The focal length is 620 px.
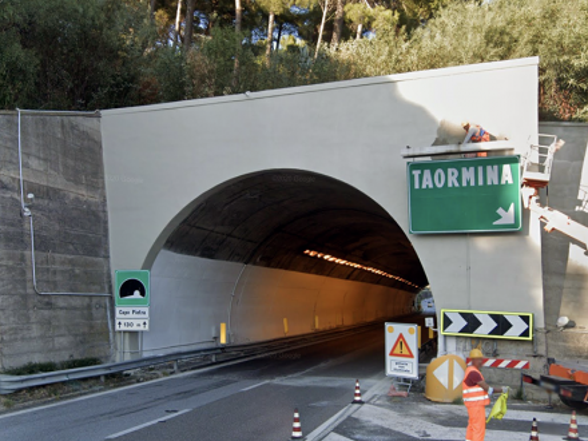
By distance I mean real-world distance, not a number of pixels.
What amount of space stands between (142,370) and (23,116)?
25.2ft

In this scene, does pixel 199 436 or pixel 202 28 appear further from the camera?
pixel 202 28

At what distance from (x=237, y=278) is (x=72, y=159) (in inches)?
329

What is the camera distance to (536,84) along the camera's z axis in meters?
15.0

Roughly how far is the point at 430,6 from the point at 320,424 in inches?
846

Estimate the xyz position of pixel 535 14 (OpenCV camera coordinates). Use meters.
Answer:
(8.50, -7.28, 22.29)

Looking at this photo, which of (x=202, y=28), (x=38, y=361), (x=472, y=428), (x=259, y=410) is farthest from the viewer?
(x=202, y=28)

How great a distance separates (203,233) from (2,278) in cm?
701

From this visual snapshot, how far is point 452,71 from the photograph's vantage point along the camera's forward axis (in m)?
15.5

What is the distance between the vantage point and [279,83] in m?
25.0

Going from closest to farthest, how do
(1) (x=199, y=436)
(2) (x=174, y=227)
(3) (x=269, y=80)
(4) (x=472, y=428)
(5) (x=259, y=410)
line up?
1. (4) (x=472, y=428)
2. (1) (x=199, y=436)
3. (5) (x=259, y=410)
4. (2) (x=174, y=227)
5. (3) (x=269, y=80)

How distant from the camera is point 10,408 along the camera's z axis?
41.0 feet

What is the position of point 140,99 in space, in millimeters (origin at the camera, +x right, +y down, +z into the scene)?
(-5873, -4623, 23490)

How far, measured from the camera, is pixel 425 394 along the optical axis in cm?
1413

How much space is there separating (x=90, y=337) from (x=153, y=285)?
247 centimetres

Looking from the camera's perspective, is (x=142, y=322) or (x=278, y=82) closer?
(x=142, y=322)

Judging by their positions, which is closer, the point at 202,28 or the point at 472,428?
the point at 472,428

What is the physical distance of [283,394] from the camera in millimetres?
14500

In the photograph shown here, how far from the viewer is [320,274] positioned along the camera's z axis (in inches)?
1294

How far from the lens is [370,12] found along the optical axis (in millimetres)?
26693

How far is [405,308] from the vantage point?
194 ft

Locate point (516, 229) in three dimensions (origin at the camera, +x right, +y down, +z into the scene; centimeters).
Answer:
(521, 21, 1475)

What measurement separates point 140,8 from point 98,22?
370 centimetres
